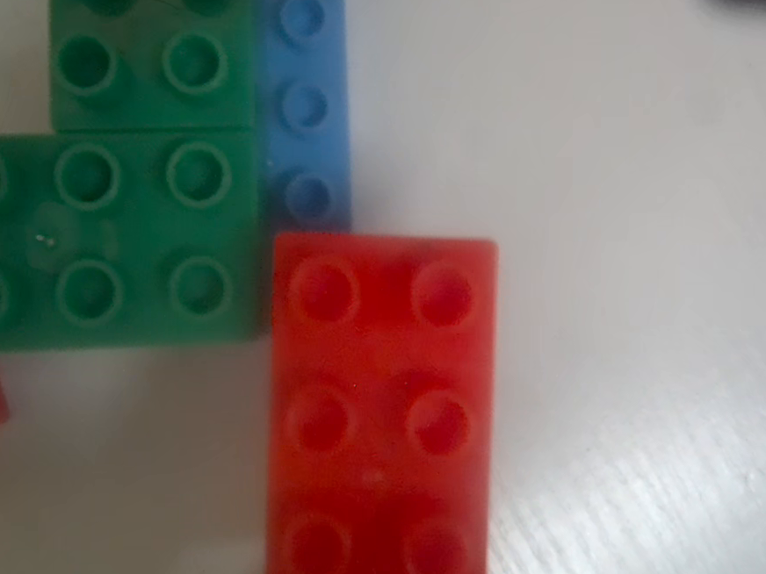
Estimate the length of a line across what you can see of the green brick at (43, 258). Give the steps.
True span ≈ 3.0 cm
Edges: (41, 136), (46, 348)
Span in pixels = √((46 - 41)² + (348 - 136)²) = 212 px
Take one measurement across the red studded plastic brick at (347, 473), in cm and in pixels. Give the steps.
True span ≈ 3.1 cm
Edges: (269, 471), (487, 478)
Span in pixels = √((487 - 269)² + (478 - 471)²) = 218 px
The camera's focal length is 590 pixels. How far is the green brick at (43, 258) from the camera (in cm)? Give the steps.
Distance from the camera = focal length · true span / span in pixels = 590 · 3.0 / 212 = 8.3 cm
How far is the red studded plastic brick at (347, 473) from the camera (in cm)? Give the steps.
Distance from the camera = focal length · true span / span in pixels = 590 · 3.1 / 218 = 8.4 cm
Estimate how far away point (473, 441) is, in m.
0.084
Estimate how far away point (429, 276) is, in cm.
8.5
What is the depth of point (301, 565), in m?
0.082
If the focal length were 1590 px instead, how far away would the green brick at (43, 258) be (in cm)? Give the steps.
Distance from the camera = focal length · true span / span in pixels = 1590 · 3.0 / 212 = 22.5 cm
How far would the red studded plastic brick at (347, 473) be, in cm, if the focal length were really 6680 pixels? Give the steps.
Distance from the camera = focal length · true span / span in pixels = 6680 · 3.1 / 218 = 95.0 cm
